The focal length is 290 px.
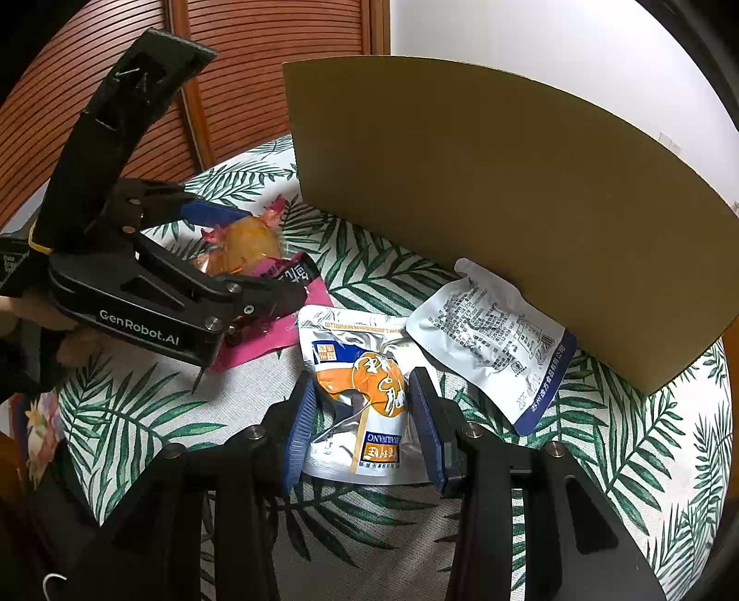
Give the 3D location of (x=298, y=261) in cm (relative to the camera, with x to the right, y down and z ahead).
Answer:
(-3.3, -2.4, 14.6)

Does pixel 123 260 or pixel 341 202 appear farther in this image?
pixel 341 202

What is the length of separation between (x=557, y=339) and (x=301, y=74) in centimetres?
22.0

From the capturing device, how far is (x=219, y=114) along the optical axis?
549mm

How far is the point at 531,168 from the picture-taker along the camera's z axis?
0.095 meters

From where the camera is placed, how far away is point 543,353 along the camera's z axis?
0.125m

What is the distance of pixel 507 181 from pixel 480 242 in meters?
0.041

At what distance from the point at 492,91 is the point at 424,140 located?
46 millimetres

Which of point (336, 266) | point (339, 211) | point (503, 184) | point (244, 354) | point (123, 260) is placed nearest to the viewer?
point (123, 260)

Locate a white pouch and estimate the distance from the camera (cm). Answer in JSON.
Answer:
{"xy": [499, 333], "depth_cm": 12.3}

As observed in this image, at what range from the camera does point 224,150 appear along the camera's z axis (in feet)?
2.048

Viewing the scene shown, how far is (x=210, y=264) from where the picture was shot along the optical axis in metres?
0.153

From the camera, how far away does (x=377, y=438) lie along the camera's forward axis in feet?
0.331

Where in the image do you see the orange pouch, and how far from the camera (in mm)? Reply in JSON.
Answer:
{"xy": [365, 393], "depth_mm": 109}

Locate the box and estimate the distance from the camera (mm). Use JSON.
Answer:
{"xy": [485, 185], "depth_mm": 117}

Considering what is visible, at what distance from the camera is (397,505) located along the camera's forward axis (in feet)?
0.307

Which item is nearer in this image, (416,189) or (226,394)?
(226,394)

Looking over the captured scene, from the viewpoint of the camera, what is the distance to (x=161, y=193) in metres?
0.144

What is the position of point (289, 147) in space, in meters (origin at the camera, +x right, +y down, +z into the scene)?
(-0.100, -0.219, 0.338)

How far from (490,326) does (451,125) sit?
0.316 feet
